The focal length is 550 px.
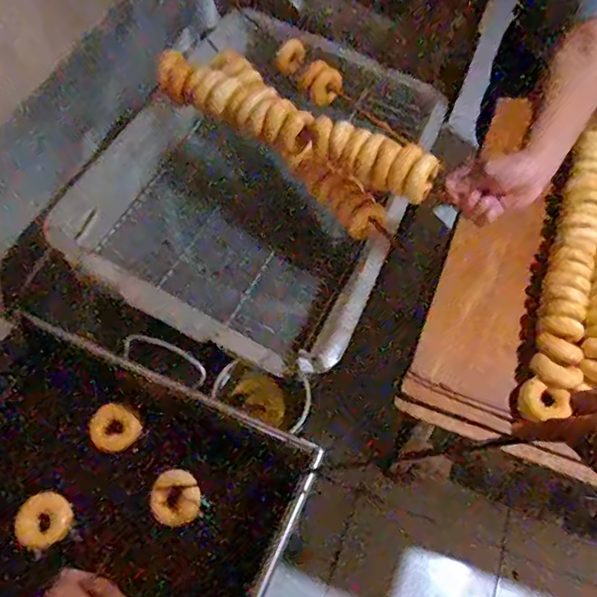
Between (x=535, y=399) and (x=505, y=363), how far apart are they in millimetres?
85

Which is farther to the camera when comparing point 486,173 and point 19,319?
point 486,173

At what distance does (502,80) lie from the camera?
99.3 centimetres

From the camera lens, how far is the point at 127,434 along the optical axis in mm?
771

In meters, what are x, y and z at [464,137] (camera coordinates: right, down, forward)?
(0.329, -0.319, 1.088)

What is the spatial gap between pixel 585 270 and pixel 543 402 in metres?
0.23

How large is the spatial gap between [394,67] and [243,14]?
333mm

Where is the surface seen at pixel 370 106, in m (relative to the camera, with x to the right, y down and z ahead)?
(0.140, -0.375, 1.072)

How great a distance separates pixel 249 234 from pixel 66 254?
300 millimetres

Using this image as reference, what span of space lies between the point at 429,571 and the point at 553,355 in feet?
2.43

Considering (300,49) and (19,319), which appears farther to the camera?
(300,49)

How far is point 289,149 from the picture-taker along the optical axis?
878 mm

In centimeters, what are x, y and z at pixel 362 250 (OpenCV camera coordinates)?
(10.3, -7.7, 87.4)

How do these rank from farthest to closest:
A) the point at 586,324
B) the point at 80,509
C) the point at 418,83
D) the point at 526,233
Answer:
the point at 418,83 > the point at 526,233 > the point at 586,324 > the point at 80,509

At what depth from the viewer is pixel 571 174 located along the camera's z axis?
950mm

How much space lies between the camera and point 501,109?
40.36 inches

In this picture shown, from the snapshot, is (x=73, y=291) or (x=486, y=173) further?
(x=486, y=173)

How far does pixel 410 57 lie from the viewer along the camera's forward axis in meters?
1.03

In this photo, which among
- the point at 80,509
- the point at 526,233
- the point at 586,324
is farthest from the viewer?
the point at 526,233

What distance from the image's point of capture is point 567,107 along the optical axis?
0.95m

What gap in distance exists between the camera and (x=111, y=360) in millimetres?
756

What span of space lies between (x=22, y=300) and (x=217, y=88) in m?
0.43

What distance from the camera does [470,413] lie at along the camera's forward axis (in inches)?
32.32
